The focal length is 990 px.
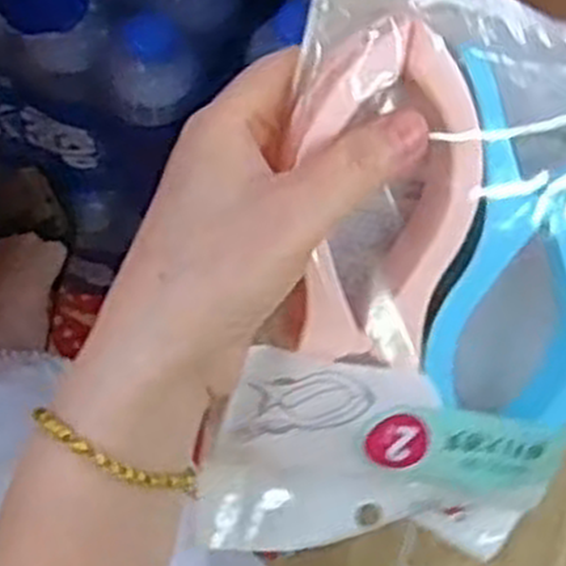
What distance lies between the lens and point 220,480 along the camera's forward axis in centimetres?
35.5

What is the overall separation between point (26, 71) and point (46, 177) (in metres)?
0.167

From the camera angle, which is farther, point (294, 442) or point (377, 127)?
point (294, 442)

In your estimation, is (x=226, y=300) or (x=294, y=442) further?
(x=294, y=442)

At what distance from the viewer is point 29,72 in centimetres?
64.9

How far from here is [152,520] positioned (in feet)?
1.019

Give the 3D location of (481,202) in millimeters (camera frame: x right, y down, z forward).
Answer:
(66, -27, 327)

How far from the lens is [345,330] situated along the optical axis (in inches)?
13.18

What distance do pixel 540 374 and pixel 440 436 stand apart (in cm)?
5.7

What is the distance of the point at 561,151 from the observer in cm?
33.2

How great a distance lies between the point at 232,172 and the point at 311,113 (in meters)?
0.033

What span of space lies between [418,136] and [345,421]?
0.101m

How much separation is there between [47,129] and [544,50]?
0.486m

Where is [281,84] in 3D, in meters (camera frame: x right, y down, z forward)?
(-0.001, -0.064, 0.315)

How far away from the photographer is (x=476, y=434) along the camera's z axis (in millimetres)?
356

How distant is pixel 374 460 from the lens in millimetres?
348

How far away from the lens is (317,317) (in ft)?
1.084

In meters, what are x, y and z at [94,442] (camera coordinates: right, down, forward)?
(-0.053, 0.045, 0.279)

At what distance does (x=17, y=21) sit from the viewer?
1.876 feet
